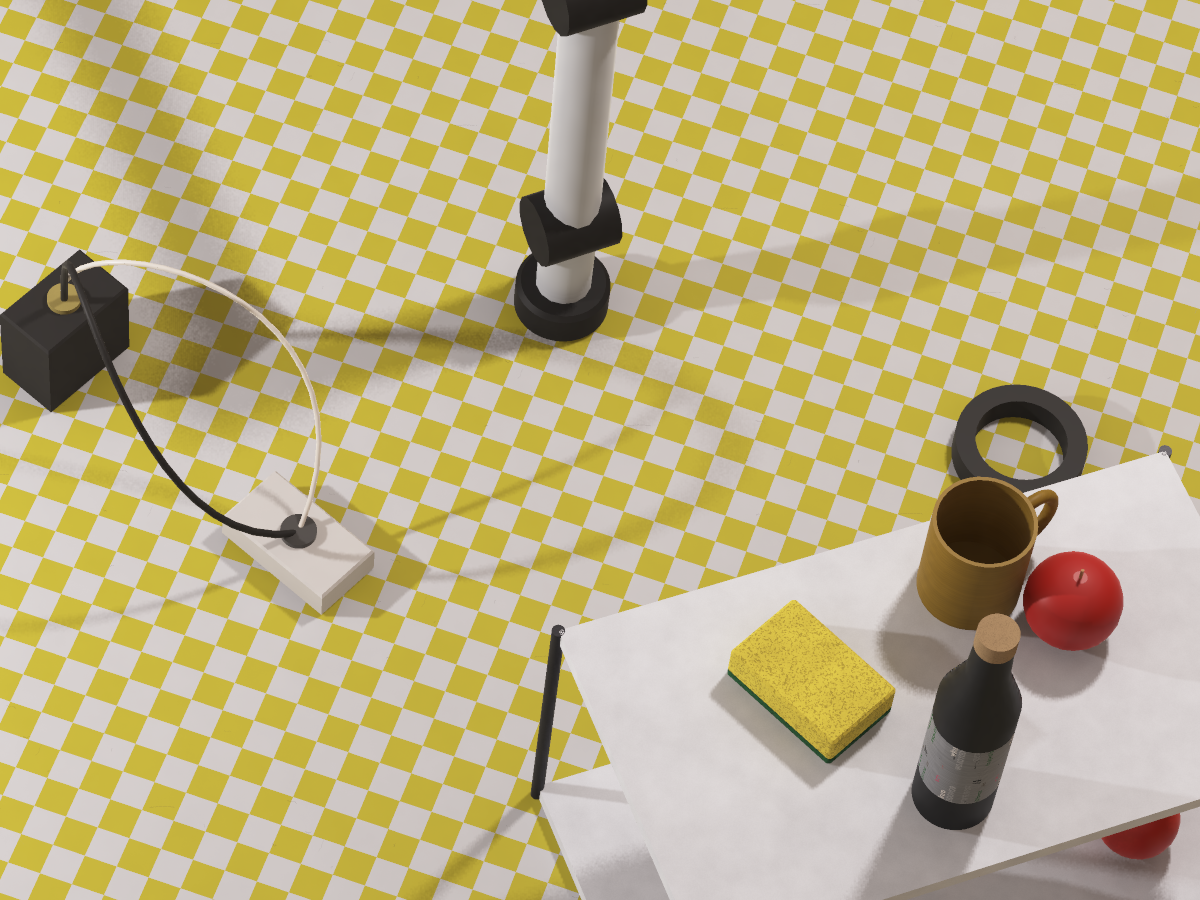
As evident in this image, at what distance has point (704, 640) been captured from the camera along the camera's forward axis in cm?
349.5

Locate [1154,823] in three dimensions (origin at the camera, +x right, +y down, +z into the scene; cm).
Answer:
(42.5, 28.6, 365.1)

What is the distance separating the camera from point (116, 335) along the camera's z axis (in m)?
3.862

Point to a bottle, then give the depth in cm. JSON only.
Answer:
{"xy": [970, 730], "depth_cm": 330.7}

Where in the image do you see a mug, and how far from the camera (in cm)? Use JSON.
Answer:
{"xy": [980, 549], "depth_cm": 355.1}

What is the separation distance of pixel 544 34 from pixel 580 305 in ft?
1.009

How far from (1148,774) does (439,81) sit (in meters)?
0.976

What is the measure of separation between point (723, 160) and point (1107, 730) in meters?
0.769

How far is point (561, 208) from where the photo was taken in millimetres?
3802

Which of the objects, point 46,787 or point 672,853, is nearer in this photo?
point 672,853

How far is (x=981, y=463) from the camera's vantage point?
3.869m

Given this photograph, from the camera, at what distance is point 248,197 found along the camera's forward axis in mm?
3986

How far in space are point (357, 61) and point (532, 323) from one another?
0.313 metres

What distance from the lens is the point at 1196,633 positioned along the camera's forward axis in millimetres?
3530

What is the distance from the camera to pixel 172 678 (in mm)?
3734

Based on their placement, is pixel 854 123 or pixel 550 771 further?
pixel 854 123

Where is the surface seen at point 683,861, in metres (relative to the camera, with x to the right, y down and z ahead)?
(0.060, 0.293, 3.396)

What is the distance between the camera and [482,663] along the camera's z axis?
3762 mm

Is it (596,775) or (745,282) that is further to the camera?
(745,282)
